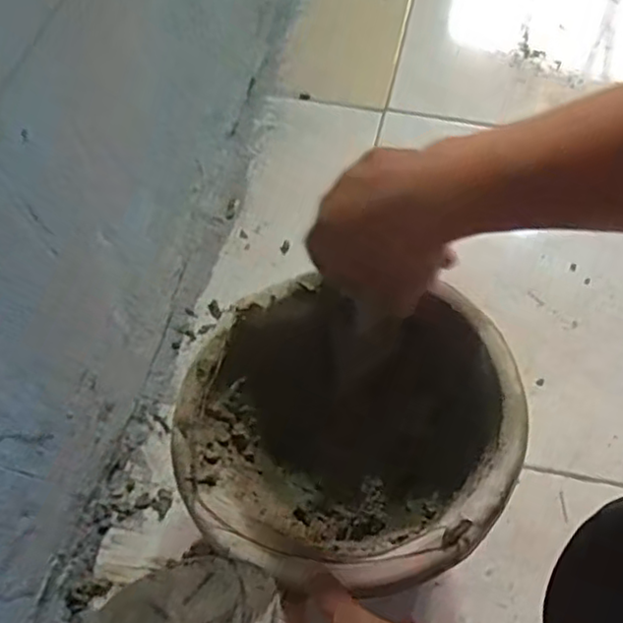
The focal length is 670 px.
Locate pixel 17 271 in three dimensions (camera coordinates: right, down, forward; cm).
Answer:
(-19.9, -2.5, 49.8)

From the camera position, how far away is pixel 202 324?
736mm

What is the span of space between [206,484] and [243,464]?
0.222ft

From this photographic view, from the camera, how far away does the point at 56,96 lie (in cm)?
52.1

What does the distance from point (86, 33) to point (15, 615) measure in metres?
0.454

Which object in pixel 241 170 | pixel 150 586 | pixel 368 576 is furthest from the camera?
pixel 241 170

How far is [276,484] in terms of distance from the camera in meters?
0.603

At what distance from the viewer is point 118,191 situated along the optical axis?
62.0cm

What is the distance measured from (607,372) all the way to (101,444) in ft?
1.645

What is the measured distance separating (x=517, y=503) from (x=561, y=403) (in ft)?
0.377

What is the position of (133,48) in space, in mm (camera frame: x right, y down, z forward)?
(-144, -214, 611)

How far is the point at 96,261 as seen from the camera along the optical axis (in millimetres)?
597

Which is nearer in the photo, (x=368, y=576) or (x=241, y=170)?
(x=368, y=576)

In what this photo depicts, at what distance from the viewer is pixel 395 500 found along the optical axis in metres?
0.593

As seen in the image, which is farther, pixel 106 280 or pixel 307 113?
pixel 307 113

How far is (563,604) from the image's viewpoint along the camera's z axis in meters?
0.371

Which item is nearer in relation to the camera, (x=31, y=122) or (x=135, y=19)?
(x=31, y=122)

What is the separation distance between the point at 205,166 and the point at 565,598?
57.5 cm

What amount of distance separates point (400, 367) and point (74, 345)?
0.272m

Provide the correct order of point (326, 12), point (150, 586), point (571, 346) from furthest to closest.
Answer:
point (326, 12) > point (571, 346) > point (150, 586)

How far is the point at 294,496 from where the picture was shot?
608 mm

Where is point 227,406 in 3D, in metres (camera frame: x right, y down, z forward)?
(-0.067, 0.080, 0.561)

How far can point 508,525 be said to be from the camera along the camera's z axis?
0.600 meters
